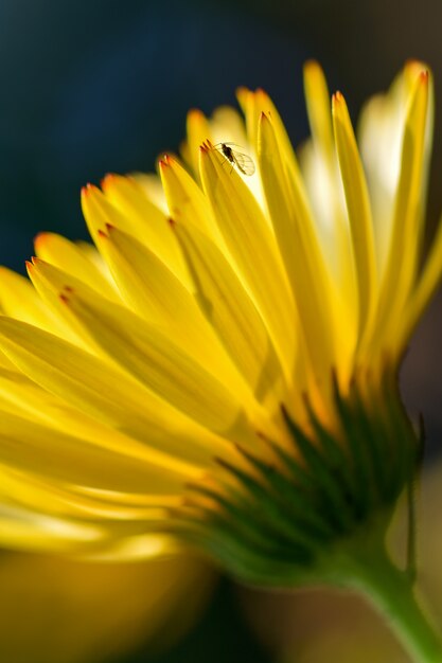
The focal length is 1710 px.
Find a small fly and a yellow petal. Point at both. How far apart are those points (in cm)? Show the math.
Small fly: pixel (236, 158), depth ≈ 12.3 cm
Yellow petal: pixel (405, 219), depth ≈ 10.9 cm
Difference across the image ≈ 1.2 cm
Depth difference = 12.3 - 10.9 = 1.4 cm
Distance = √(difference across the image² + depth difference²) = √(1.2² + 1.4²) = 1.8 cm
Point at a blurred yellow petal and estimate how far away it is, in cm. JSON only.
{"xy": [356, 213], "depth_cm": 10.6}
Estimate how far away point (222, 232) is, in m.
0.101
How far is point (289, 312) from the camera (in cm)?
10.5
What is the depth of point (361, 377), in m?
0.112
